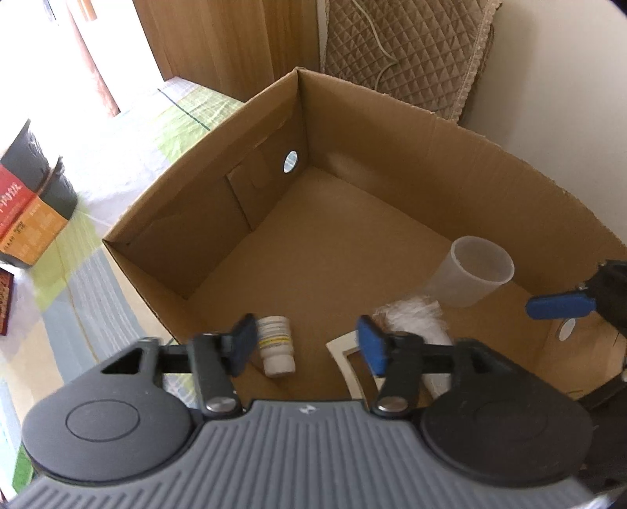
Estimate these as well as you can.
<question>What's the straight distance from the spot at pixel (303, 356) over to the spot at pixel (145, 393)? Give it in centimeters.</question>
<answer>19.0 centimeters</answer>
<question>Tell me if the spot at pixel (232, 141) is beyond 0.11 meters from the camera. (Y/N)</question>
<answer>Y</answer>
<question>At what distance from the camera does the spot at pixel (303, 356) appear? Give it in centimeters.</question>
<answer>23.7 centimeters</answer>
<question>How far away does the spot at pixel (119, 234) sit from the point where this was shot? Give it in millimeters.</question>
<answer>162 millimeters</answer>
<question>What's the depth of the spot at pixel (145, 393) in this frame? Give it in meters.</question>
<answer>0.058 meters</answer>
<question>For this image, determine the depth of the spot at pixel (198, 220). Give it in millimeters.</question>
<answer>223 millimeters</answer>
